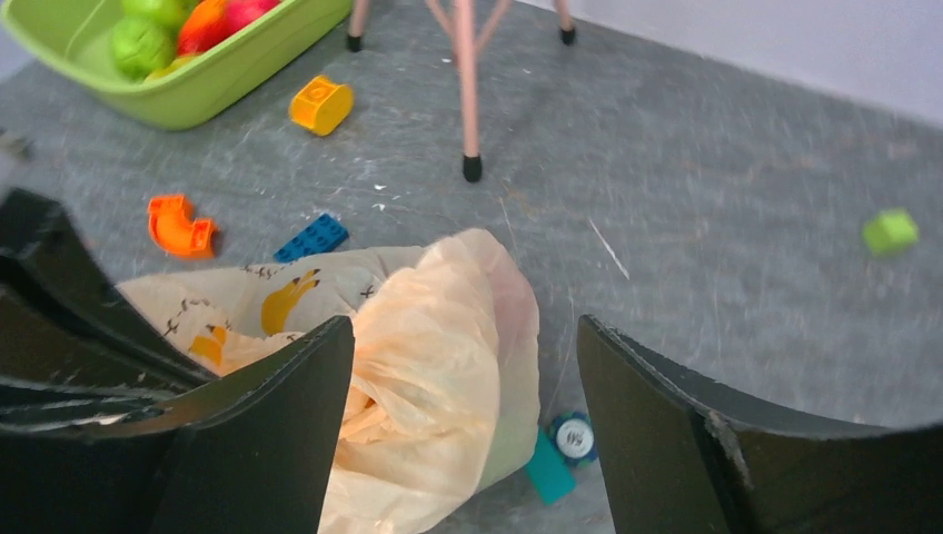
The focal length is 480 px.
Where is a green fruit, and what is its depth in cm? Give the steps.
Pixel: (142, 43)
Endpoints: (113, 58), (166, 31)
Size in pixels = √((166 - 113)² + (58 - 31)²) = 59 px
Actual size ≈ 6.1 cm
Distance = focal length · actual size / size in pixels = 480 · 6.1 / 59 = 49.6 cm
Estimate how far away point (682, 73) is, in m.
0.556
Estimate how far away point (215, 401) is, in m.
0.081
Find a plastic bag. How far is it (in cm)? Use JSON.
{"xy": [437, 436], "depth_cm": 21.4}
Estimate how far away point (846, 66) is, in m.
0.512
